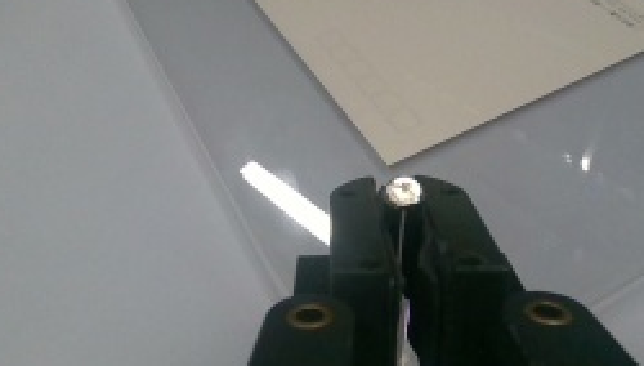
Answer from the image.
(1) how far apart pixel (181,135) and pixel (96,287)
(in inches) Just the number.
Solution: 2.3
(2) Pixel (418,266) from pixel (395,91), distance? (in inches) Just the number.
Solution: 4.5
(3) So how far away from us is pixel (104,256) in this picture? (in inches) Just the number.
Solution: 6.4
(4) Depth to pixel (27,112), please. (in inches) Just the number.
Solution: 8.0
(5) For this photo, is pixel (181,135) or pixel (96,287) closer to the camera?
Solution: pixel (96,287)
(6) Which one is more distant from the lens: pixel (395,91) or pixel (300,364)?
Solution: pixel (395,91)
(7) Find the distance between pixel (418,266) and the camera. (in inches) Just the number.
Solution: 3.6
